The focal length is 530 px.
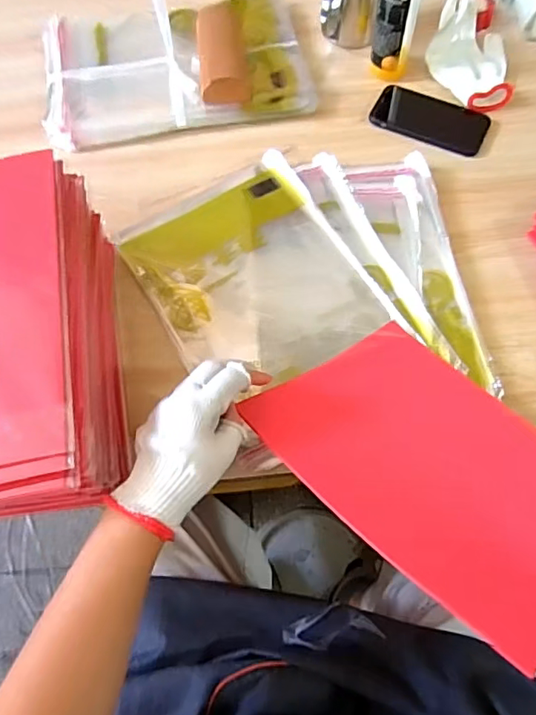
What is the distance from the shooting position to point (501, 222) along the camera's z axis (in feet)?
2.022

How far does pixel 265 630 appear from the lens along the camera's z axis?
523mm

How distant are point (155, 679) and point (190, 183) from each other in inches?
21.32

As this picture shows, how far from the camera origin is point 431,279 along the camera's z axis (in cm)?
58.3

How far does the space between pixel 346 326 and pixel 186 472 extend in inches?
9.82

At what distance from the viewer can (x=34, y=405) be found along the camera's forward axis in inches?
15.83

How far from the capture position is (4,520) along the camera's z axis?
4.111ft

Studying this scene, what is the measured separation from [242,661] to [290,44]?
76.3 cm

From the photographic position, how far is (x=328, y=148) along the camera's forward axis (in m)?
0.675

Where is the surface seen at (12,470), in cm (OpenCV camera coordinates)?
(-17.6, 7.9, 37.4)

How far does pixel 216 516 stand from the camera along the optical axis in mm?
671

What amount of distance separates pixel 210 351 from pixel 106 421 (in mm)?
132

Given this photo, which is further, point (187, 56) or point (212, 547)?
point (187, 56)

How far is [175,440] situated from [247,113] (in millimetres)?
492

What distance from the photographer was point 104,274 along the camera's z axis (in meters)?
0.566

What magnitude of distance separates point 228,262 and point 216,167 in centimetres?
14.9

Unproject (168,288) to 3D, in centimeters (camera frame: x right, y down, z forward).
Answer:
(-10.9, -7.6, 59.8)

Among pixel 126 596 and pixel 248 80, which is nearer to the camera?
pixel 126 596

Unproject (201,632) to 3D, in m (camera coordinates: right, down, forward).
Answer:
(-0.065, 0.269, 0.511)

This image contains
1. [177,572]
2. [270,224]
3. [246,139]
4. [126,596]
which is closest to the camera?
[126,596]

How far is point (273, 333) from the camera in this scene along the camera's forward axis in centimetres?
57.6

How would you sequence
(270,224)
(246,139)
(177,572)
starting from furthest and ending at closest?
(246,139), (270,224), (177,572)

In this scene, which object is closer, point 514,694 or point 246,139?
point 514,694
